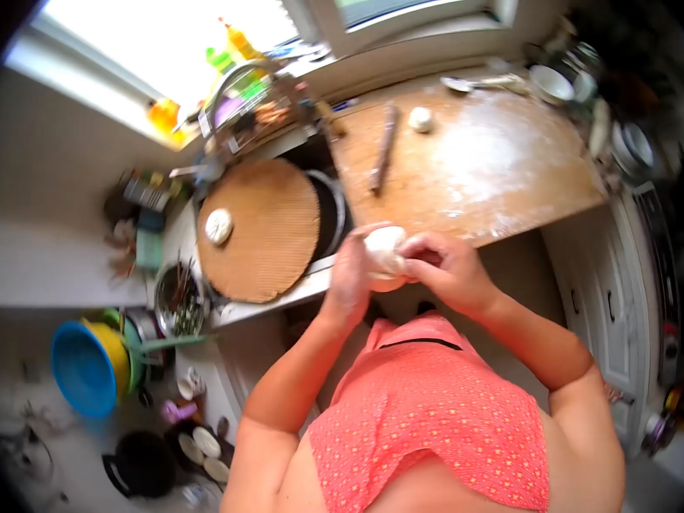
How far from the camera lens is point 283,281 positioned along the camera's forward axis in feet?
2.283

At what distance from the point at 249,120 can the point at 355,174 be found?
0.323 meters

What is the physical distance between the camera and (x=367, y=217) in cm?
64.1

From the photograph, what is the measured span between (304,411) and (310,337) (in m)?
0.120

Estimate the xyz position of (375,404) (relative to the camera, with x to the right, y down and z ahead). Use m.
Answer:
(0.037, 0.166, 0.263)

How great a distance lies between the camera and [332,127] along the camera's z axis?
65.2cm

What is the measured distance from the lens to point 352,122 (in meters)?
0.661

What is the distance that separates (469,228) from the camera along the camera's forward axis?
0.566 meters

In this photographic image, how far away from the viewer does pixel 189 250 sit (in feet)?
2.688

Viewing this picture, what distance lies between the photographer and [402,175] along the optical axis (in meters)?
0.622

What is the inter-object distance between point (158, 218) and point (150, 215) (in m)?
0.039

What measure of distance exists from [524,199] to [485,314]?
0.444m

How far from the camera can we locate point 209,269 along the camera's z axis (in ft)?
2.548

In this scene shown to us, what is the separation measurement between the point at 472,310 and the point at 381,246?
0.139 m

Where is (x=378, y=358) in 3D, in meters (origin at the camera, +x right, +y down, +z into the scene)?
(0.057, 0.160, 0.392)

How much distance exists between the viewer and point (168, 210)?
89.8cm

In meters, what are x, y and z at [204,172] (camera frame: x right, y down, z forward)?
(-0.431, -0.267, 0.722)
